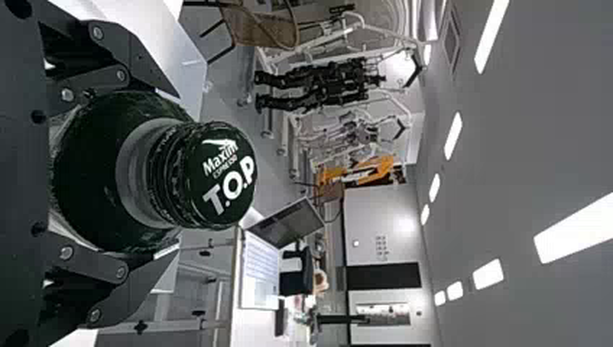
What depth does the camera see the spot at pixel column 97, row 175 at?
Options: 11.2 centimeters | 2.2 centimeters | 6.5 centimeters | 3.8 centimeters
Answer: 11.2 centimeters
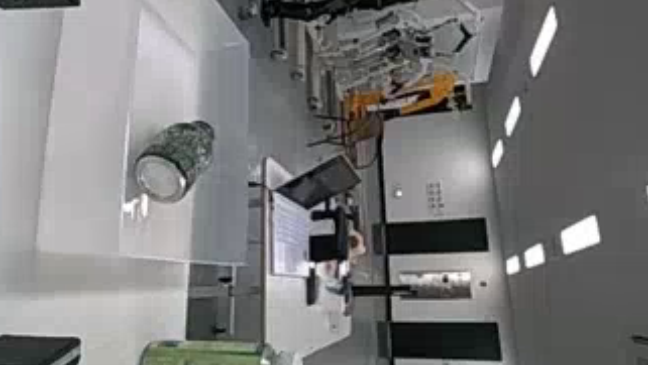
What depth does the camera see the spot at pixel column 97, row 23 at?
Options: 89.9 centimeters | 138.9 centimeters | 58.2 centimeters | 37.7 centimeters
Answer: 37.7 centimeters
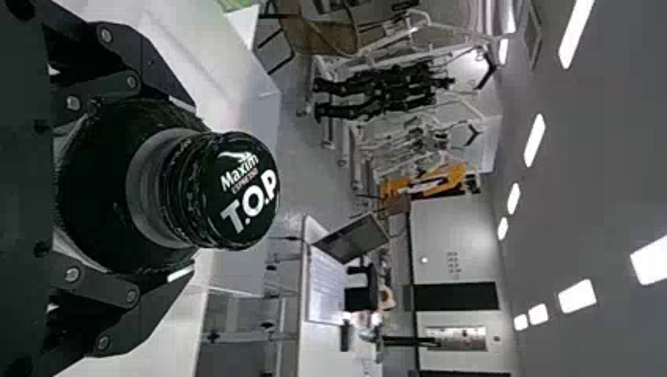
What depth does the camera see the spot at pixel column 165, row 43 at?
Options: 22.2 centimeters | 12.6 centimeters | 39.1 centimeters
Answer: 39.1 centimeters
